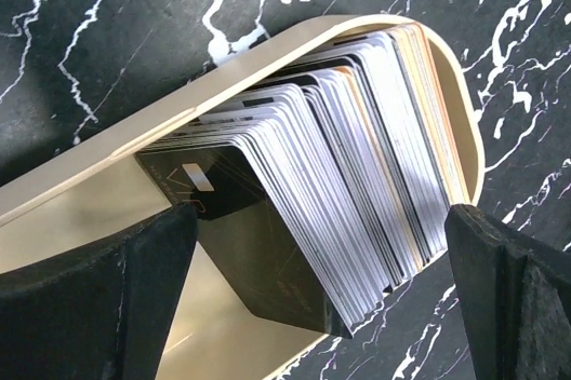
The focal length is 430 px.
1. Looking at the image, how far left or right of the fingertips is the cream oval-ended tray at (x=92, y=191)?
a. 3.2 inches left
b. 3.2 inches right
a
